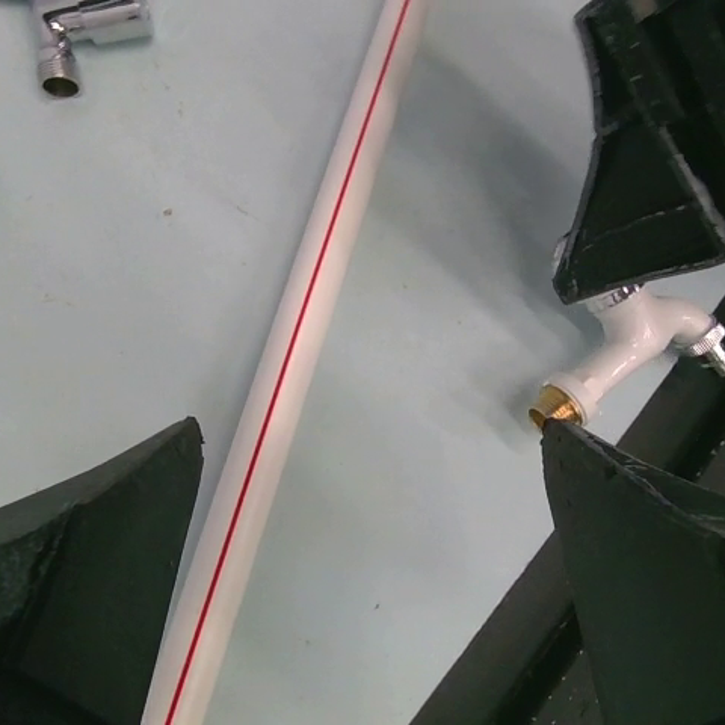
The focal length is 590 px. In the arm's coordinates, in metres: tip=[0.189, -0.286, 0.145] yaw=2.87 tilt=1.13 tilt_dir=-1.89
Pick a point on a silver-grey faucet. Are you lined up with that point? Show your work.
Silver-grey faucet: at (65, 21)
Where the gripper would land if lowered vertically: (341, 474)
Gap right in the picture ~ -0.142 m
Gap up in the picture ~ 0.224 m
Picture right, in the arm's axes = (cos(yaw), sin(yaw)) = (cos(2.87), sin(2.87)) = (-0.963, 0.268)
Picture up, in the arm's axes = (-sin(yaw), cos(yaw)) = (-0.268, -0.963)
Move = gap right * picture right + gap up * picture up = -0.142 * (-0.963, 0.268) + 0.224 * (-0.268, -0.963) = (0.077, -0.254) m
Goal = tip + move = (0.189, -0.286) + (0.077, -0.254) = (0.266, -0.540) m
Distance to move = sqrt(0.077**2 + (-0.254)**2) = 0.265 m
Lined up (within 0.02 m)? 0.265 >= 0.02, so no
